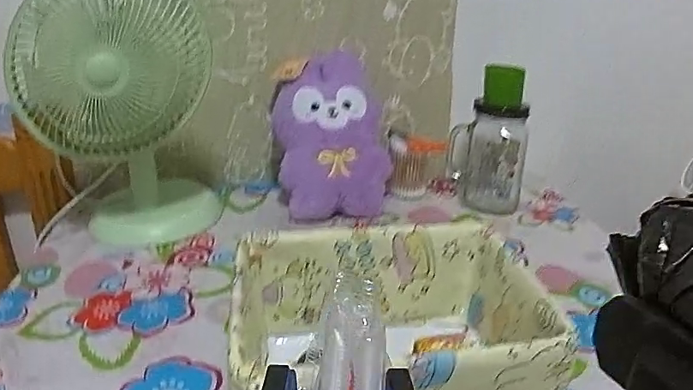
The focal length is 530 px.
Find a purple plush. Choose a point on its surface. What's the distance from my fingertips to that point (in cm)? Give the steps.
Where the fingertips would meet: at (331, 382), depth ≈ 13.1 cm
Purple plush: at (324, 116), depth ≈ 62.3 cm
Ahead = object depth − fingertip depth = 62.3 − 13.1 = 49.2 cm
Right of the fingertips ≈ -0.9 cm
Down from the fingertips ≈ -18.9 cm
Straight-line distance = √(ahead² + right² + down²) = √(49.2² + (-0.9)² + (-18.9)²) = 52.7 cm
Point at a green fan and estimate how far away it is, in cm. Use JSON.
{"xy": [110, 50], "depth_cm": 43.7}
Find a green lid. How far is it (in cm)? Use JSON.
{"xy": [504, 81], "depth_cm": 59.0}
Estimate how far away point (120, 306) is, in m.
0.470
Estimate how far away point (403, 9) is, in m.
0.666
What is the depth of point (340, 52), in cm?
67.6
